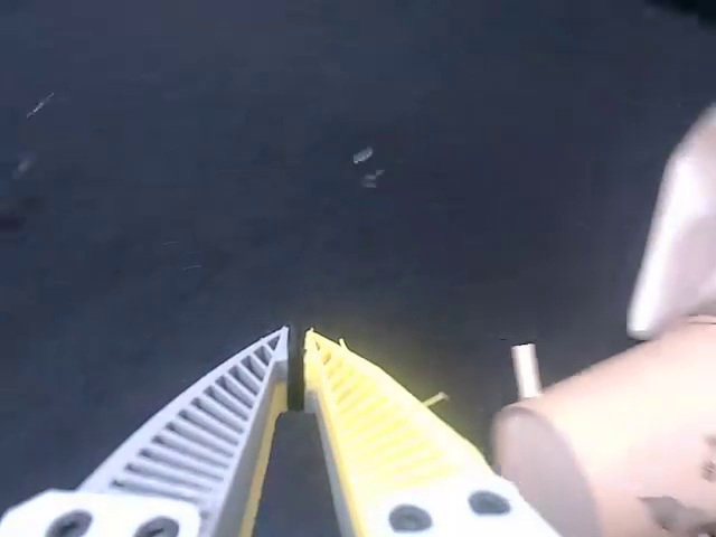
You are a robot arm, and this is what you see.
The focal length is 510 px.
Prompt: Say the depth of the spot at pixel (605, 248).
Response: 0.273 metres, roughly.

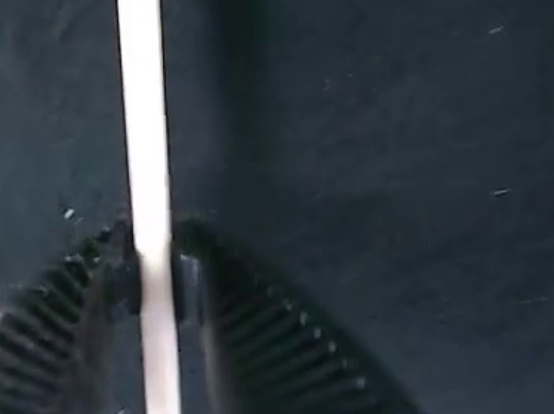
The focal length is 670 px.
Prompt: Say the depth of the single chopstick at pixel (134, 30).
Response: 0.107 metres, roughly.

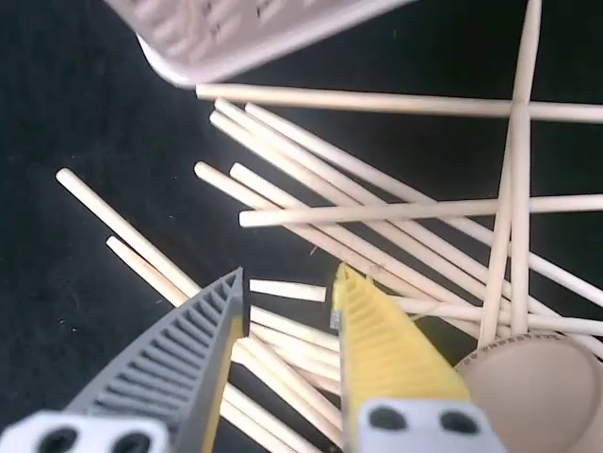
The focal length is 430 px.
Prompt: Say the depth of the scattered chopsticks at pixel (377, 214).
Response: 0.168 metres, roughly.

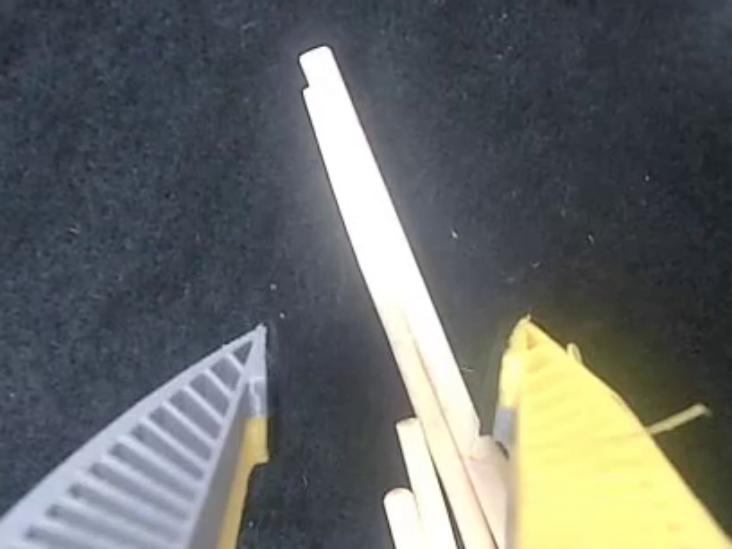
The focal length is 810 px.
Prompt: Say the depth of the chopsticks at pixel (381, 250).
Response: 0.155 metres, roughly.

